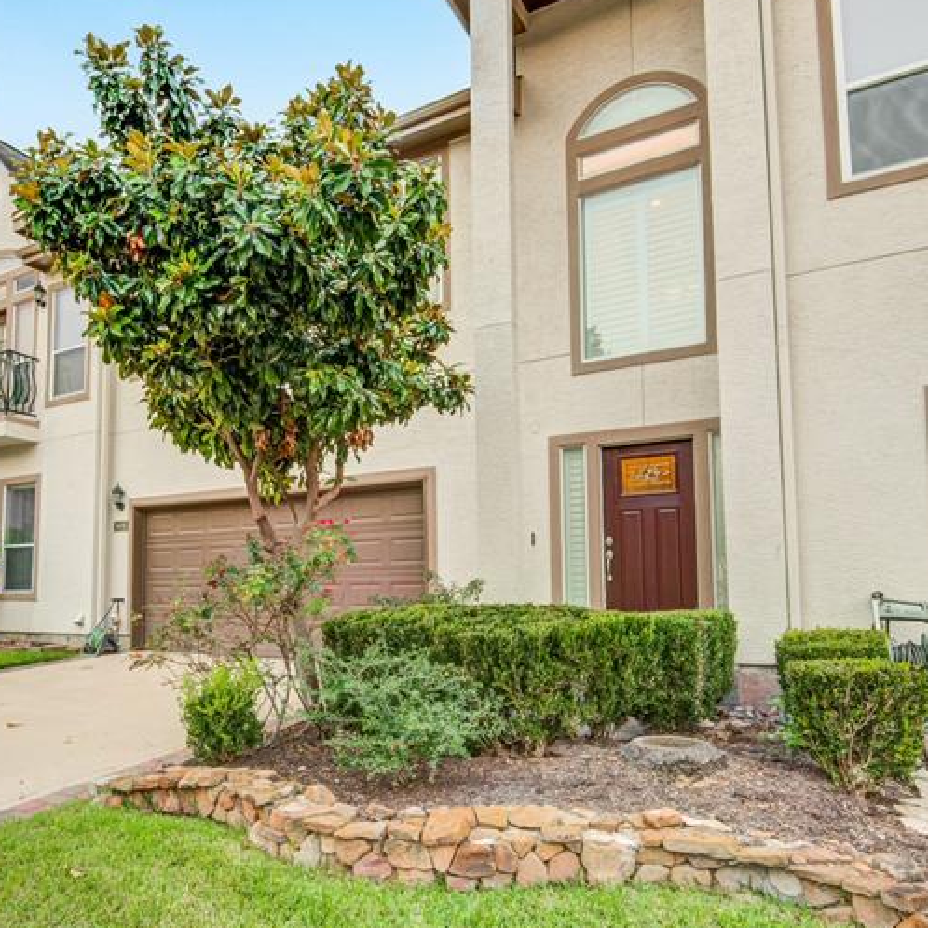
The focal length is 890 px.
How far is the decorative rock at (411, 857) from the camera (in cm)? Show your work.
Edges: (387, 854), (431, 861)
True size ≈ 18.9 cm
Size in the image = √((431 − 387)² + (861 − 854)²) = 45 px
Depth = focal length × true size / size in the image = 890 × 18.9 / 45 = 373.8 cm
